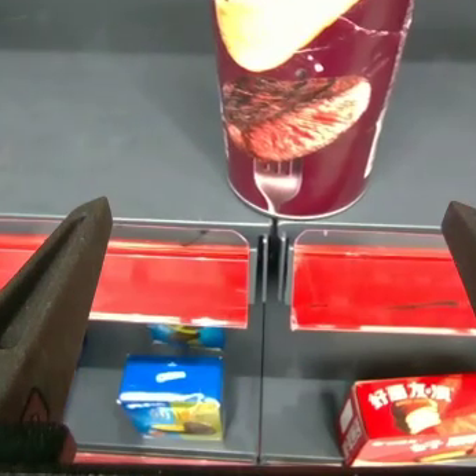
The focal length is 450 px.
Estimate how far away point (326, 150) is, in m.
0.18
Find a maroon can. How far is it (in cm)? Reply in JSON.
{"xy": [310, 33], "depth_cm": 13.9}
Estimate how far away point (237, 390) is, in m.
0.54
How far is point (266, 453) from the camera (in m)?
0.50
